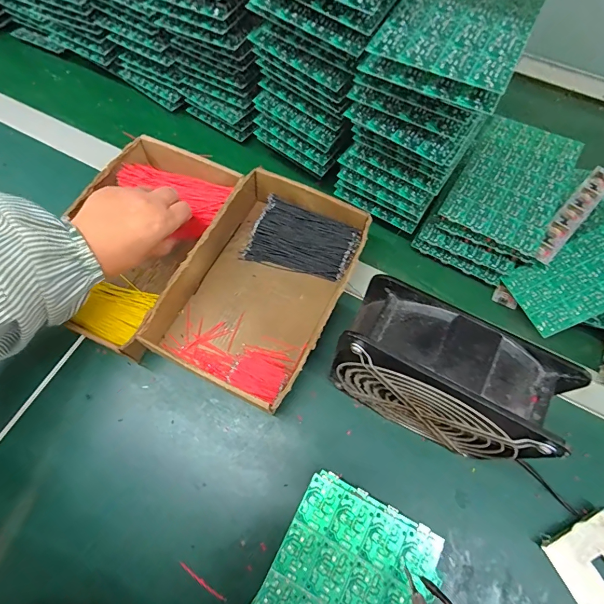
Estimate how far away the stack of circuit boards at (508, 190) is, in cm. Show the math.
Edge pixels: (546, 131), (461, 271)
Actual size ≈ 18.9 cm
Size in pixels = √((546 − 461)² + (271 − 131)²) = 164 px
Focal length ≈ 380 px
Depth = focal length × actual size / size in pixels = 380 × 18.9 / 164 = 43.8 cm
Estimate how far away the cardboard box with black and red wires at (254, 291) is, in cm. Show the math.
Edge pixels: (315, 189), (212, 383)
Actual size ≈ 23.0 cm
Size in pixels = √((315 − 212)² + (383 − 189)²) = 220 px
Depth = focal length × actual size / size in pixels = 380 × 23.0 / 220 = 39.7 cm
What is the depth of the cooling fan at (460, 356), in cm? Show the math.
Edge pixels: (336, 344), (569, 453)
Actual size ≈ 20.5 cm
Size in pixels = √((569 − 336)² + (453 − 344)²) = 257 px
Depth = focal length × actual size / size in pixels = 380 × 20.5 / 257 = 30.3 cm
